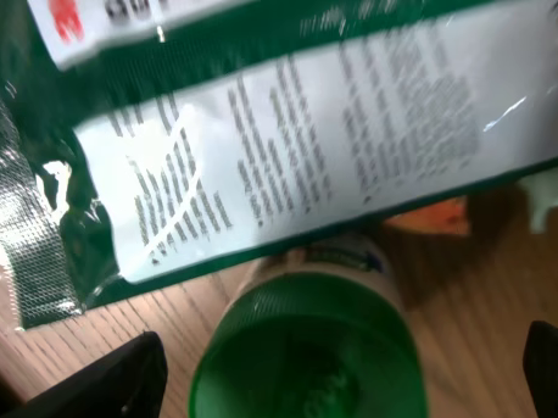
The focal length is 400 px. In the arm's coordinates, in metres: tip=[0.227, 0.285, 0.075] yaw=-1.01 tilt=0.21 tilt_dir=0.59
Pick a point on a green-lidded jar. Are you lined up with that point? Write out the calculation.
Green-lidded jar: at (307, 373)
Going straight down, the gripper lands at: (334, 362)
Error right in the picture ≈ -0.006 m
Error up in the picture ≈ -0.001 m
Picture right, in the arm's axes = (cos(yaw), sin(yaw)) = (cos(-1.01), sin(-1.01)) = (0.532, -0.847)
Picture up, in the arm's axes = (-sin(yaw), cos(yaw)) = (0.847, 0.532)
Move = error right × picture right + error up × picture up = -0.006 × (0.532, -0.847) + (-0.001) × (0.847, 0.532) = (-0.004, 0.005) m
Goal = tip + move = (0.227, 0.285) + (-0.004, 0.005) = (0.223, 0.290) m
Length of the move = √((-0.004)² + 0.005²) = 0.006 m
Lined up (within 0.02 m)? 0.006 < 0.02, so yes
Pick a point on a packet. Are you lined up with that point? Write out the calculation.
Packet: at (185, 134)
Going straight down, the gripper lands at: (334, 362)
Error right in the picture ≈ -0.043 m
Error up in the picture ≈ 0.053 m
Picture right, in the arm's axes = (cos(yaw), sin(yaw)) = (cos(-1.01), sin(-1.01)) = (0.532, -0.847)
Picture up, in the arm's axes = (-sin(yaw), cos(yaw)) = (0.847, 0.532)
Move = error right × picture right + error up × picture up = -0.043 × (0.532, -0.847) + 0.053 × (0.847, 0.532) = (0.022, 0.065) m
Goal = tip + move = (0.227, 0.285) + (0.022, 0.065) = (0.249, 0.350) m
Length of the move = √(0.022² + 0.065²) = 0.069 m
Lined up (within 0.02 m)? 0.069 ≥ 0.02, so no
